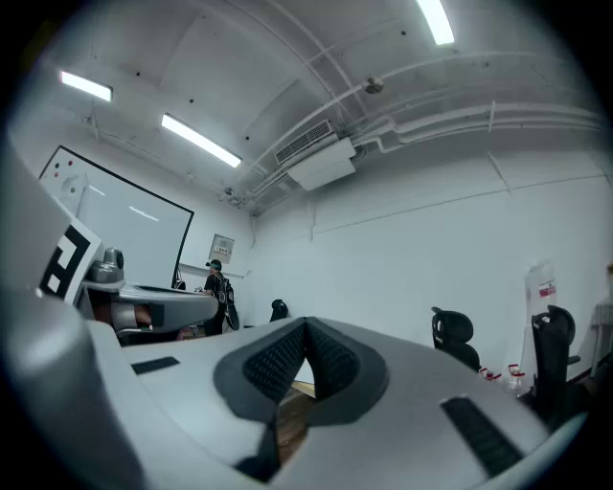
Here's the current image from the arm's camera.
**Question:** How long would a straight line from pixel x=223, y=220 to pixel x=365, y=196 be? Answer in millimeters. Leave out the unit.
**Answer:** 2959

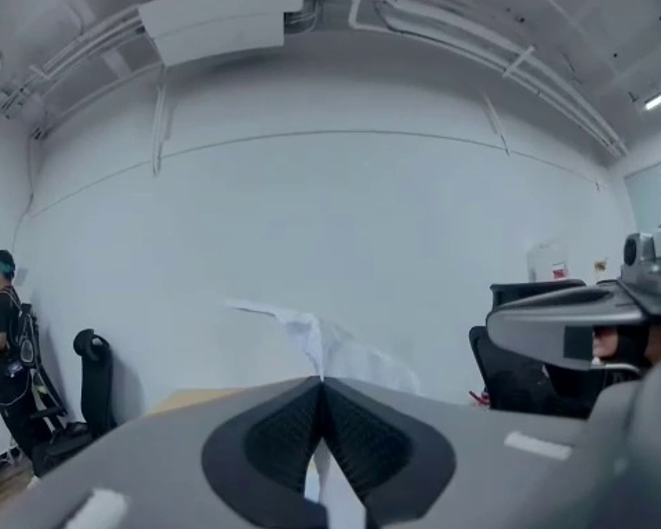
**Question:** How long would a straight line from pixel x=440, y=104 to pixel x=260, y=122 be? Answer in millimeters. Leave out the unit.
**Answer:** 1409

